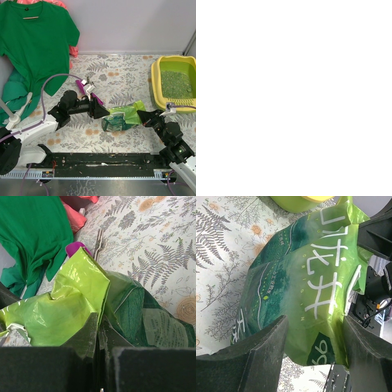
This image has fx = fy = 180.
the green bag at (303, 277) left or right of hand: left
tool tip to the green bag at (303, 277) along axis: 1.6 in
